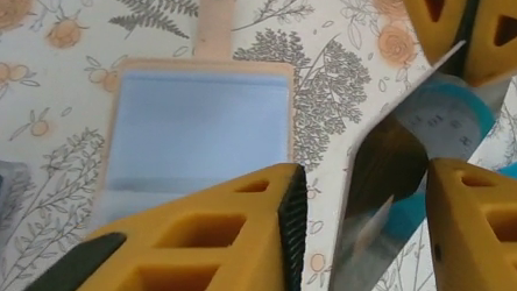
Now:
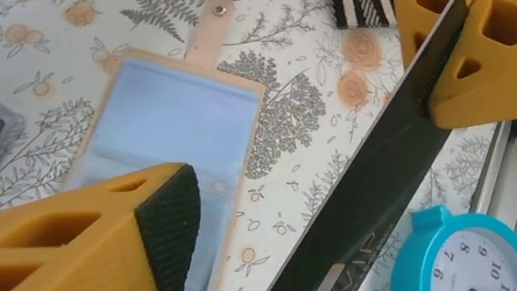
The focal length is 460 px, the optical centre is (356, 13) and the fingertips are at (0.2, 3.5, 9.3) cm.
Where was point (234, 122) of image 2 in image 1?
[266, 115]
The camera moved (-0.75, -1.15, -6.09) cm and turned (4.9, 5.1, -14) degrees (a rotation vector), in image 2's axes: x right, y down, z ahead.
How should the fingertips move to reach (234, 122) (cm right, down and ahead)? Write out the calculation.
In image 1: (266, 115)
Lens distortion: small
Corrected for the turn = (266, 115) rotated by (-4.9, -5.1, 14) degrees = (192, 128)
Disparity in x = 192 − 234 = -42 px
Pixels from centre = 192 − 356 = -164 px
Depth = (focal length × move right − pixels from centre × move ahead) / disparity = (460 × (-0.75) − (-164) × (-6.09)) / (-42) = (-345 − 998.76) / (-42) = -1343.76 / (-42) = 32.0 cm
Right of the camera = (x − centre x) × depth / focal length = (234 − 356) × 32.0 / 460 = -8.5 cm
Down from the camera = (y − centre y) × depth / focal length = (122 − 13) × 32.0 / 460 = 7.6 cm
Offset = (right, down, depth) − fingertips = (-8.5, 7.6, 32.0) − (0.2, 3.5, 9.3) = (-8.7, 4.1, 22.7) cm
Between the fingers? no
